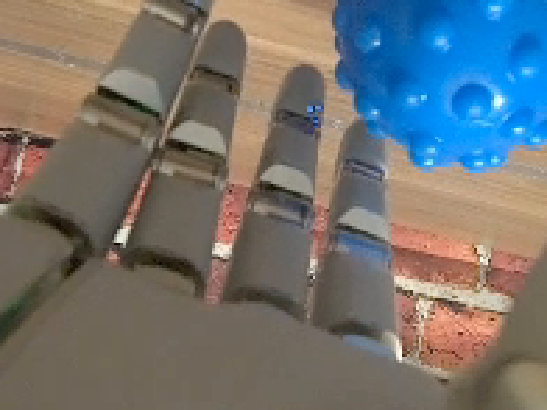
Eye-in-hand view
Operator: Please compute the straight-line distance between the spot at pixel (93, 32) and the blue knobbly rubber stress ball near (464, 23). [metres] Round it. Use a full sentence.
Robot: A straight line from the spot at pixel (93, 32) to the blue knobbly rubber stress ball near (464, 23) would be 0.22 m long.
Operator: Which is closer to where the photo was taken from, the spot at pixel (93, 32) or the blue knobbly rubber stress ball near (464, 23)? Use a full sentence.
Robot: Weighing the spot at pixel (93, 32) against the blue knobbly rubber stress ball near (464, 23) for camera distance, the nearer is the blue knobbly rubber stress ball near (464, 23).
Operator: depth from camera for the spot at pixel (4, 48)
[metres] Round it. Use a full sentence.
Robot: Relative to the camera, the spot at pixel (4, 48) sits at a depth of 0.36 m.
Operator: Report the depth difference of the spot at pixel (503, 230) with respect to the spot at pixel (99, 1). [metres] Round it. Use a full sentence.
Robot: The extra depth of the spot at pixel (503, 230) over the spot at pixel (99, 1) is 0.24 m.
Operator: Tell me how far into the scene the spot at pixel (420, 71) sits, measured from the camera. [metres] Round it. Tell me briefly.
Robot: The depth of the spot at pixel (420, 71) is 0.12 m.
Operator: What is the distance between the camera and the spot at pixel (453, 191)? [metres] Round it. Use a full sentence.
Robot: Relative to the camera, the spot at pixel (453, 191) sits at a depth of 0.41 m.
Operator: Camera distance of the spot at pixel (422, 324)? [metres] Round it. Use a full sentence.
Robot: From where the picture was taken, the spot at pixel (422, 324) is about 0.59 m away.
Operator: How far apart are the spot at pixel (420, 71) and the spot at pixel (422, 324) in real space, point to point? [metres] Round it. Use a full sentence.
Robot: Between the spot at pixel (420, 71) and the spot at pixel (422, 324), the distance is 0.51 m.
